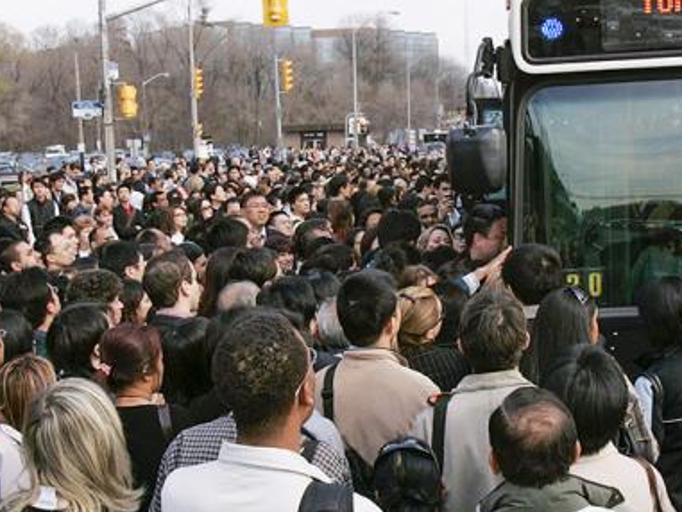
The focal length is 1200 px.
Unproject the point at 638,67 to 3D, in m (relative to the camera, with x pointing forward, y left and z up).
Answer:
(5.85, -1.45, 0.92)

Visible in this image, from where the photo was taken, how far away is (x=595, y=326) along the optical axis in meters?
5.15

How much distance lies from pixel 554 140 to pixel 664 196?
2.04 ft

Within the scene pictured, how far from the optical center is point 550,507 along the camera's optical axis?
117 inches

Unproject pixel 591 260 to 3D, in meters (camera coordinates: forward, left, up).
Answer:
(6.10, -1.28, -0.02)

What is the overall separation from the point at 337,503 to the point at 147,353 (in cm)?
157

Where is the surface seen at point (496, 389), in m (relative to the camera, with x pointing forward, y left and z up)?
(4.11, -0.54, -0.46)

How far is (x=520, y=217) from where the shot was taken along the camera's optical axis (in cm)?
621

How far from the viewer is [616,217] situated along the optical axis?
6.03 metres

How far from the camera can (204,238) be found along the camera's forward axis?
11.9 meters

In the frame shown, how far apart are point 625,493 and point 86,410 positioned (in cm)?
158

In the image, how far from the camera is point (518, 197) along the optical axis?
6.19m

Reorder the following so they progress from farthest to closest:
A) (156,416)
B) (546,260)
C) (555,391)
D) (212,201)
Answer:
(212,201)
(546,260)
(156,416)
(555,391)

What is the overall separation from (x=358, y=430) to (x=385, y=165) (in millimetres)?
32944

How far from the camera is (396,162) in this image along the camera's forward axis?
4037cm

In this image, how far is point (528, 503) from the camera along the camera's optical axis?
300cm

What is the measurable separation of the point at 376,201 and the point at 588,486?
13.6m

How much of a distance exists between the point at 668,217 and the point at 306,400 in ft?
10.5

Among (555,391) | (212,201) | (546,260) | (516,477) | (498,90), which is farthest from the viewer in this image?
(212,201)

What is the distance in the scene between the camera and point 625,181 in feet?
19.6

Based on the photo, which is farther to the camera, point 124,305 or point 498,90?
point 498,90

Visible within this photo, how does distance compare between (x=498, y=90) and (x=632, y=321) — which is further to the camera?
(x=498, y=90)
